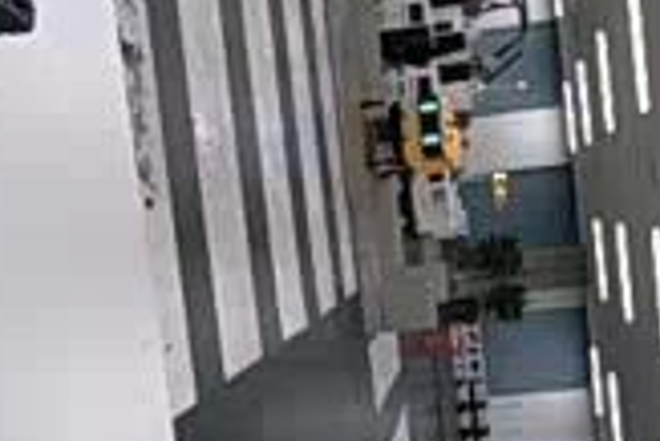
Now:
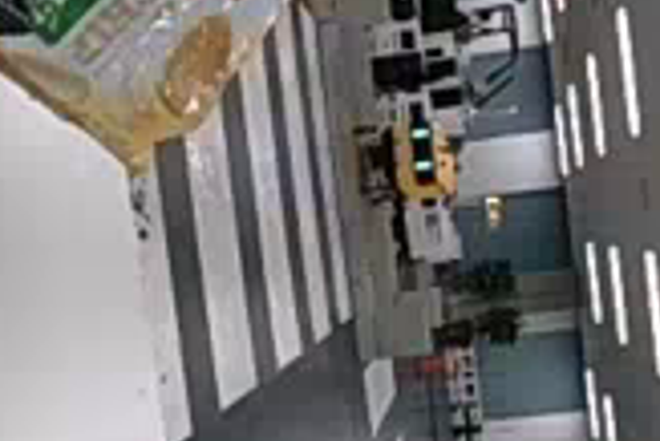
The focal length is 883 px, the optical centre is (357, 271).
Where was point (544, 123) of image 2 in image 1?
[553, 99]
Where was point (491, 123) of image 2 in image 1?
[500, 98]
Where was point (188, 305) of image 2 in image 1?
[193, 274]
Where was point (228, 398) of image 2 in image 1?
[233, 367]
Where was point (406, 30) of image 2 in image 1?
[415, 3]
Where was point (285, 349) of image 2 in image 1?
[290, 321]
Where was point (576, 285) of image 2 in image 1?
[583, 262]
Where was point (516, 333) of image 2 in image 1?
[521, 310]
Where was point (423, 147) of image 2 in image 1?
[430, 122]
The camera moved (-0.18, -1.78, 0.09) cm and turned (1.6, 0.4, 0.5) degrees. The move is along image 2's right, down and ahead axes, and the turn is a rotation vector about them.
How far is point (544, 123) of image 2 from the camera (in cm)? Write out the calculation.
Match in image 1: (553, 99)
Lens distortion: small
With the camera's turn undone = (553, 99) rotated by (-1.6, -0.4, -0.5) degrees = (544, 123)
Disparity in x = 544 − 544 = 0 px, too small to triangulate
Estimated depth ≈ 1170.6 cm
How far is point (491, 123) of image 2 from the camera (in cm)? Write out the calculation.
Match in image 1: (500, 98)
Lens distortion: small
With the camera's turn undone = (500, 98) rotated by (-1.6, -0.4, -0.5) degrees = (492, 122)
Disparity in x = 492 − 491 = 1 px, too small to triangulate
Estimated depth ≈ 1174.5 cm
